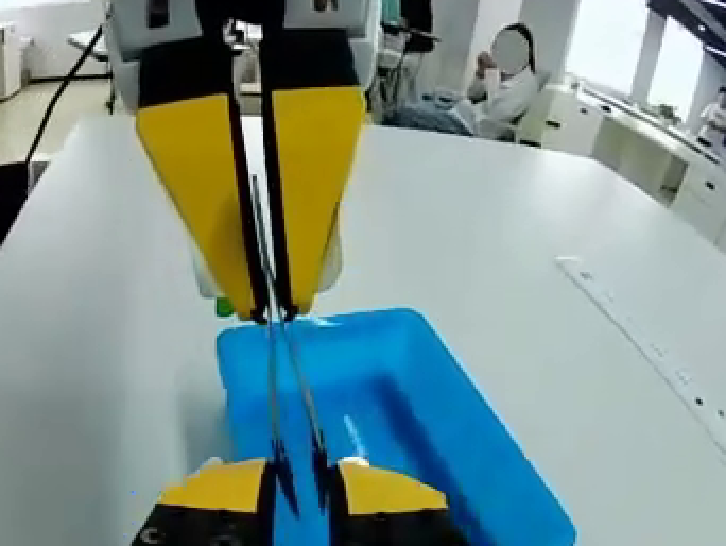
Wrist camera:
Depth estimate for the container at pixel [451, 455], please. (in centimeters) 23.1 cm
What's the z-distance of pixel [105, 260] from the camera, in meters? 0.322 m
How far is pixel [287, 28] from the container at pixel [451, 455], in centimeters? 21.9 cm
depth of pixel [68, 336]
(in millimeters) 248 mm
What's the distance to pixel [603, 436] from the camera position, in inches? 11.0 in
